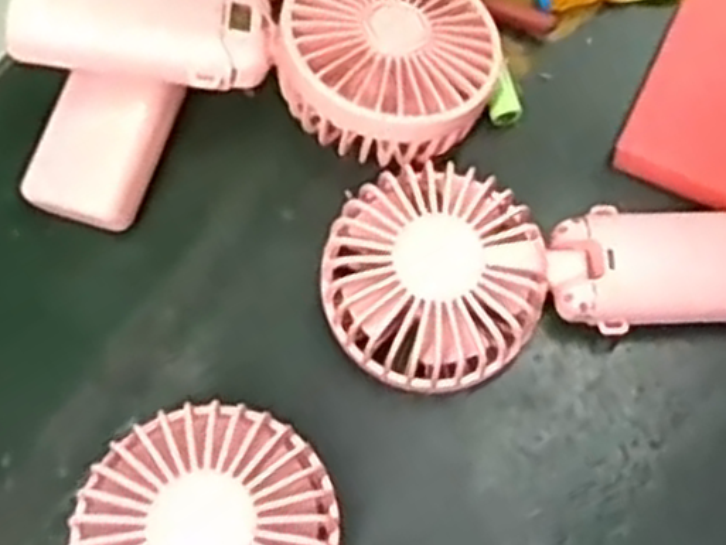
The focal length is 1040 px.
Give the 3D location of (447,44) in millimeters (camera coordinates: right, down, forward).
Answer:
(35, -93, 420)

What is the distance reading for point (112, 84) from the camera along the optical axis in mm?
431

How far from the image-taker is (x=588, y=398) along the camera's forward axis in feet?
1.39

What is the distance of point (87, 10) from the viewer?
407 mm

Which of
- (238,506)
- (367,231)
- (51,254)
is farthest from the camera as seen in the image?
(51,254)

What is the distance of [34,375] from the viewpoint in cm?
43.6

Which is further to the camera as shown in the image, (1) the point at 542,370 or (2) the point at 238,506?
(1) the point at 542,370

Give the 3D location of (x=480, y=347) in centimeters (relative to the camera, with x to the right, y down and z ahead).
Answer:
(4.5, 2.9, 39.7)

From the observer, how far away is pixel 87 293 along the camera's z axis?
44.5cm

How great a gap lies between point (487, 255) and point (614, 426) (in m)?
0.09

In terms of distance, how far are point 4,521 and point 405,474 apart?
15.1 cm

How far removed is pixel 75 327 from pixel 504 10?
0.744 feet

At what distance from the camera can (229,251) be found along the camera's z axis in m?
0.45

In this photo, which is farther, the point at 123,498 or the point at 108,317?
the point at 108,317

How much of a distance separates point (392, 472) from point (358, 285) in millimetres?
76

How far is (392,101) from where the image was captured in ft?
1.33

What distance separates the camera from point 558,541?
408 millimetres

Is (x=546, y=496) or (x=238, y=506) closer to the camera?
(x=238, y=506)

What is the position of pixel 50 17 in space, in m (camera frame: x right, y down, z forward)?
(-0.115, -0.095, 0.406)

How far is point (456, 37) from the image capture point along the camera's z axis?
423 millimetres

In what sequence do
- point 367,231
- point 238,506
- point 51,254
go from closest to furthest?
1. point 238,506
2. point 367,231
3. point 51,254

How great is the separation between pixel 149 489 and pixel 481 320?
0.13 meters

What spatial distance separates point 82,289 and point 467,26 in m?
0.19
